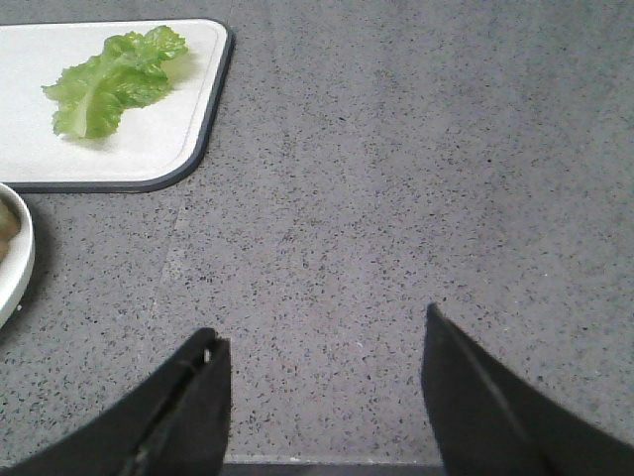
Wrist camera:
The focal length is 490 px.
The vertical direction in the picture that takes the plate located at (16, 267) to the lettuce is up.
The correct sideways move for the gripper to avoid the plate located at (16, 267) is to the right.
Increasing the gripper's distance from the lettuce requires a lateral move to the right.
